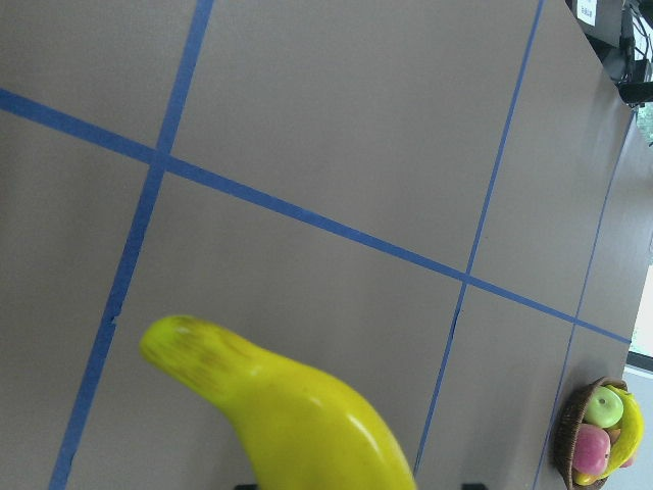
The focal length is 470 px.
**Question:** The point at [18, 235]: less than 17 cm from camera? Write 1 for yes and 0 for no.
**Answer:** 0

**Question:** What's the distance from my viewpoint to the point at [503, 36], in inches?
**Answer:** 21.2 in.

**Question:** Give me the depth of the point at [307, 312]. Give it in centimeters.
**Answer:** 40.0 cm.

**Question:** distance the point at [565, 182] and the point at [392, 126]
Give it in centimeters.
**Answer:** 41.1 cm.

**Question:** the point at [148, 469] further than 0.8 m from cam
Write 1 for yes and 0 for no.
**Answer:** 0

